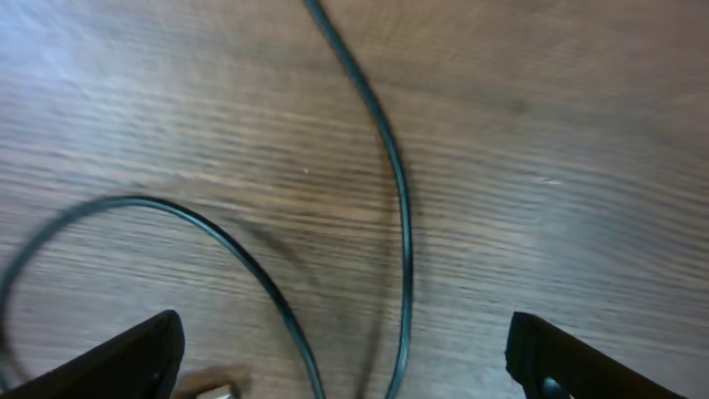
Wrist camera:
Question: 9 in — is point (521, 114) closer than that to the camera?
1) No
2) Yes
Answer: 2

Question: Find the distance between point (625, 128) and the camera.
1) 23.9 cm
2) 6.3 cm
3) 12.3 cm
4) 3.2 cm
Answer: 3

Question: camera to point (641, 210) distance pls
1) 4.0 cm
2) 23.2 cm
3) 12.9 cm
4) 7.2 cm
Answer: 3

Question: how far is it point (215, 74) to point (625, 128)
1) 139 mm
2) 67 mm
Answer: 1

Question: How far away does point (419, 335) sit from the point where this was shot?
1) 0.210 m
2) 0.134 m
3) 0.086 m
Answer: 2

